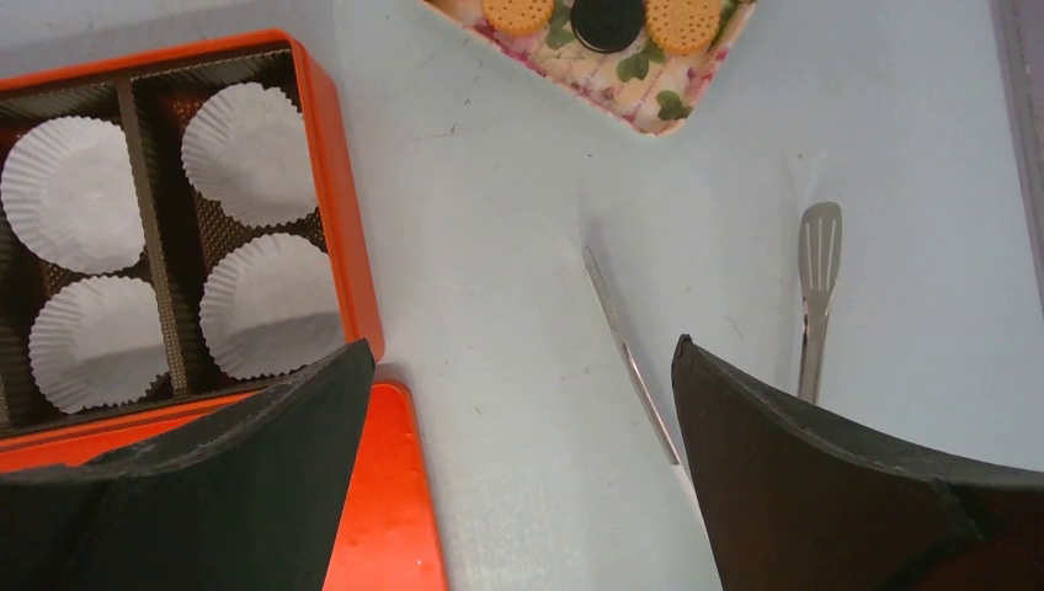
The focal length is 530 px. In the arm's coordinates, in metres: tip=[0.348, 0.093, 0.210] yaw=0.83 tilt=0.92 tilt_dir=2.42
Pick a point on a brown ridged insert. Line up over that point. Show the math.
Brown ridged insert: at (33, 280)
Going straight down, the gripper lands at: (529, 329)
Error right in the picture ≈ -0.308 m
Error up in the picture ≈ 0.031 m
Picture right, in the arm's axes = (cos(yaw), sin(yaw)) = (cos(0.83), sin(0.83)) = (0.675, 0.738)
Picture up, in the arm's axes = (-sin(yaw), cos(yaw)) = (-0.738, 0.675)
Move = error right × picture right + error up × picture up = -0.308 × (0.675, 0.738) + 0.031 × (-0.738, 0.675) = (-0.231, -0.206) m
Goal = tip + move = (0.348, 0.093) + (-0.231, -0.206) = (0.117, -0.113) m
Length of the move = √((-0.231)² + (-0.206)²) = 0.310 m
Lined up to begin with (within 0.02 m)? 0.310 ≥ 0.02, so no
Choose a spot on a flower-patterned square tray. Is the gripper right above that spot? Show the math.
Flower-patterned square tray: at (639, 83)
Going straight down, the gripper lands at: (529, 329)
Error right in the picture ≈ 0.072 m
Error up in the picture ≈ 0.161 m
Picture right, in the arm's axes = (cos(yaw), sin(yaw)) = (cos(0.83), sin(0.83)) = (0.675, 0.738)
Picture up, in the arm's axes = (-sin(yaw), cos(yaw)) = (-0.738, 0.675)
Move = error right × picture right + error up × picture up = 0.072 × (0.675, 0.738) + 0.161 × (-0.738, 0.675) = (-0.070, 0.162) m
Goal = tip + move = (0.348, 0.093) + (-0.070, 0.162) = (0.278, 0.255) m
Length of the move = √((-0.070)² + 0.162²) = 0.176 m
Lined up (within 0.02 m)? 0.176 ≥ 0.02, so no
